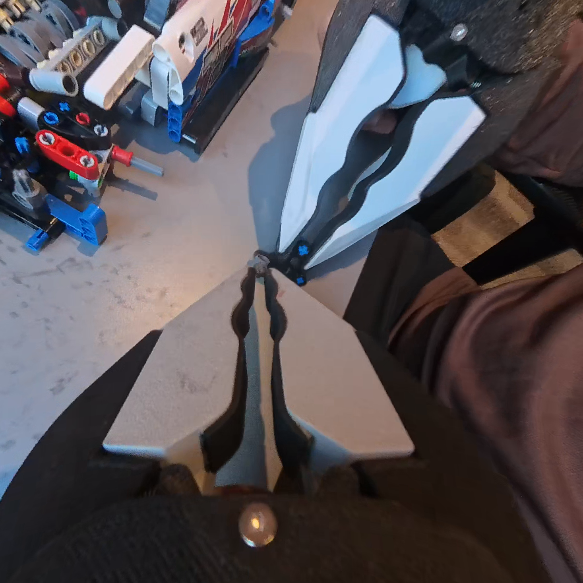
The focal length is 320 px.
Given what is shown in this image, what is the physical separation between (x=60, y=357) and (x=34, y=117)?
96mm

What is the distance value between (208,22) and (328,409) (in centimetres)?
17.3

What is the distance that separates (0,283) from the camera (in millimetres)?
119

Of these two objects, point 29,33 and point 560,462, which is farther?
point 560,462

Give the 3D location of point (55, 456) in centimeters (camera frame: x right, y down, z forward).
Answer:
(-4.7, 3.2, 5.8)

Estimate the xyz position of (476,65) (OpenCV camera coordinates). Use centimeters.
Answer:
(7.5, -9.4, 14.5)

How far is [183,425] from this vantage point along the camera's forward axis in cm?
6.6

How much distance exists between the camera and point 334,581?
44mm

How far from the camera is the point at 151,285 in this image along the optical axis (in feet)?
0.485

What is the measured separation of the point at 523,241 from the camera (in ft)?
1.425

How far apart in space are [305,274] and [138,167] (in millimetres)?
104

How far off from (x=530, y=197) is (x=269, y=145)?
0.294 metres

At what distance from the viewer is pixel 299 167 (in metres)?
0.152

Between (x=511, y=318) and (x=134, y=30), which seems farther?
(x=511, y=318)

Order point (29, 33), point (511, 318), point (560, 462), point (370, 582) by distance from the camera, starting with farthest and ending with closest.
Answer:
point (511, 318) → point (560, 462) → point (29, 33) → point (370, 582)

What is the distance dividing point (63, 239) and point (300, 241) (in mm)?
112

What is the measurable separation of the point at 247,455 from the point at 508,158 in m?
0.324

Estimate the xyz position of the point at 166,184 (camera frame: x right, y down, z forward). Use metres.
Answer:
(-0.068, -0.056, 0.165)

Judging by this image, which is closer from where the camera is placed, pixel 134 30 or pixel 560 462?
pixel 134 30

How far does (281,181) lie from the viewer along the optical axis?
0.659 ft

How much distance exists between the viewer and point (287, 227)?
0.530 feet

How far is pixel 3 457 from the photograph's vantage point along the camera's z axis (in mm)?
106

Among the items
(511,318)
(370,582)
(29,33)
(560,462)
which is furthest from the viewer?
(511,318)
